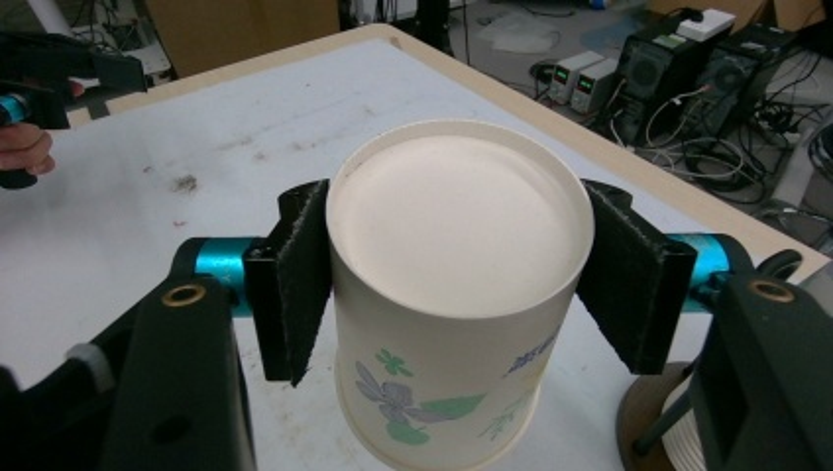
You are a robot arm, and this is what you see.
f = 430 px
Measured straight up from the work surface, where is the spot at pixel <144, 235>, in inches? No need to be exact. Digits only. 0
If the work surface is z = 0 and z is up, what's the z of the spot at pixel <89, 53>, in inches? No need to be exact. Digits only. 5
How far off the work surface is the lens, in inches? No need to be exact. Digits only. 10
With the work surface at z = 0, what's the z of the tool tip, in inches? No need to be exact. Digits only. 7
